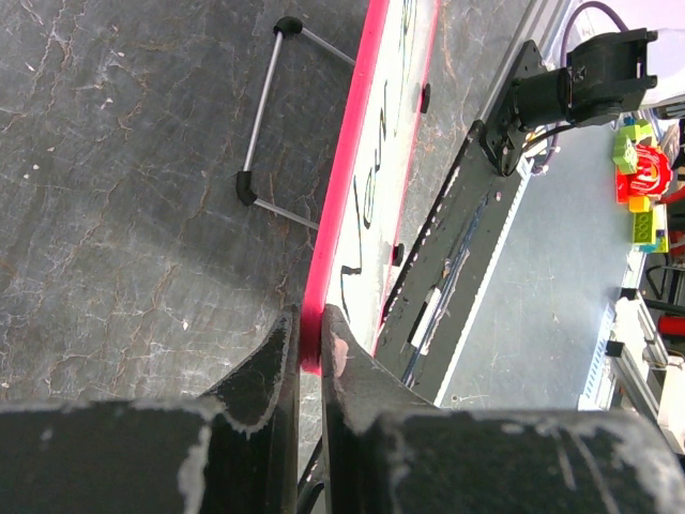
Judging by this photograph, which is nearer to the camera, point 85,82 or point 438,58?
point 85,82

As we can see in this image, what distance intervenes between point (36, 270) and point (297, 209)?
0.622 ft

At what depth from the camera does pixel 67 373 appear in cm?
26.2

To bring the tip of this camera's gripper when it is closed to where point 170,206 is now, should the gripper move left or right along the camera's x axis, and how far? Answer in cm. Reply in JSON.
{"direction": "left", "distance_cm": 10.5}

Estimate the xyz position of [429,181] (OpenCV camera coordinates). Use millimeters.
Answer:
(92, -80, 496)

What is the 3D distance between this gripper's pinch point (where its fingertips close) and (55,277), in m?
0.190

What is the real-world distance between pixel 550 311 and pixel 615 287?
0.264 m

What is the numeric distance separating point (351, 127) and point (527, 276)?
551 mm

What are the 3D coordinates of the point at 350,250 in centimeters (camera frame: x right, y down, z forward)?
(0.3, -0.2, 16.0)

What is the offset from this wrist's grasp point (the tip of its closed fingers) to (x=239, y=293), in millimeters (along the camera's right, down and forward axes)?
(-66, 8, 190)

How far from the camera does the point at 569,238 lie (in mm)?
726

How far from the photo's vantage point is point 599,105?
0.515 metres

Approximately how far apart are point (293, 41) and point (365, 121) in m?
0.264

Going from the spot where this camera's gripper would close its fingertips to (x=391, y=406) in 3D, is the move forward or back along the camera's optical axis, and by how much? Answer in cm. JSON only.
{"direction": "back", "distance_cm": 7.5}

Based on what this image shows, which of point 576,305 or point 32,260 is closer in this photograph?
point 32,260

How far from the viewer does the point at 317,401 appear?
0.077 m

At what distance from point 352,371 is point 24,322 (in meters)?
0.238

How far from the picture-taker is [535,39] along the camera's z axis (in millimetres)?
649

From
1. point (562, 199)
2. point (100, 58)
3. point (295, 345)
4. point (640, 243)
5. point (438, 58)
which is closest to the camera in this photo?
point (295, 345)

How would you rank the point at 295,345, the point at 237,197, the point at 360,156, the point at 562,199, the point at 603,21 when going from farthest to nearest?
1. the point at 603,21
2. the point at 562,199
3. the point at 237,197
4. the point at 360,156
5. the point at 295,345

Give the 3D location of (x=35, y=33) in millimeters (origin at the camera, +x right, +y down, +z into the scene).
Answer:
(-174, -127, 251)

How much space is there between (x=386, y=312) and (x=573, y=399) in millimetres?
457

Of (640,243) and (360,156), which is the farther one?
(640,243)

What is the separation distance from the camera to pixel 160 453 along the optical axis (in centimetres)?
3.2

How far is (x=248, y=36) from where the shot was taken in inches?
13.60

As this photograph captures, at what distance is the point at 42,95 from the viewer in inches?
9.97

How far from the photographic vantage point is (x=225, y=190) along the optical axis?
33.2 cm
